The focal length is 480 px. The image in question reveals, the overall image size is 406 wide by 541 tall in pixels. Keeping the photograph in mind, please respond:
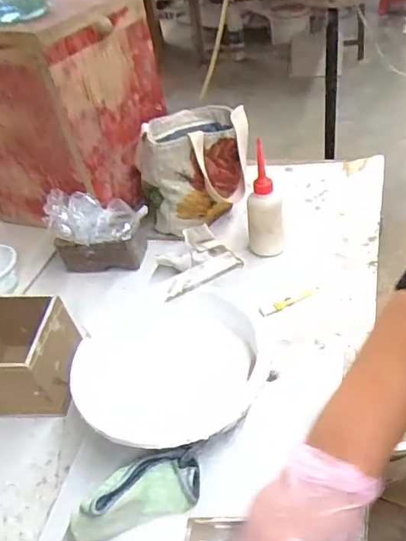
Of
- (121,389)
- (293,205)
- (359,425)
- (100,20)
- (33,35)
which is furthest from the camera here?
(293,205)

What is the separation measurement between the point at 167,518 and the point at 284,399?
0.19 metres

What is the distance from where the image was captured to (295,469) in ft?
0.95

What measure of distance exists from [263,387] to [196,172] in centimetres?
39.8

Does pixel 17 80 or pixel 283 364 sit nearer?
pixel 283 364

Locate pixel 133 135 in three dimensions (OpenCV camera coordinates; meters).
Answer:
(-0.107, -0.216, 0.893)

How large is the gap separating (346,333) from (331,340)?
23mm

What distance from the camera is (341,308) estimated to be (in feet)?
2.17

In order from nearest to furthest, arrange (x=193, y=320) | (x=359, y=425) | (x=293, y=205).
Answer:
(x=359, y=425) → (x=193, y=320) → (x=293, y=205)

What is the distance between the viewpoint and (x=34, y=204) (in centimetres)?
91.3

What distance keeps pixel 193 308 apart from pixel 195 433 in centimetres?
17.2

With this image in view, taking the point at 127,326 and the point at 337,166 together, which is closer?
the point at 127,326

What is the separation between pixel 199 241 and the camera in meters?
0.79

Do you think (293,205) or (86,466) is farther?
(293,205)

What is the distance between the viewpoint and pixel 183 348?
0.56m

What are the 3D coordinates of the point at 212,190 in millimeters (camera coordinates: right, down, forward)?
(21, -124, 831)

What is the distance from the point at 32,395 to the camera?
58.8 centimetres

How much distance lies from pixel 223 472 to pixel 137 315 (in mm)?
214

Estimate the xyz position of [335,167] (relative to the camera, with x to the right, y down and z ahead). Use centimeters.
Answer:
(26.1, -19.5, 95.1)

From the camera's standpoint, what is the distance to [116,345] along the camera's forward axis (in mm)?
569

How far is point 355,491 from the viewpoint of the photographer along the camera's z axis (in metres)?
0.27

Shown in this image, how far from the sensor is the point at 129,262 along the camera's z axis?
819 mm

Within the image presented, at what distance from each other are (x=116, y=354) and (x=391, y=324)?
0.35 meters
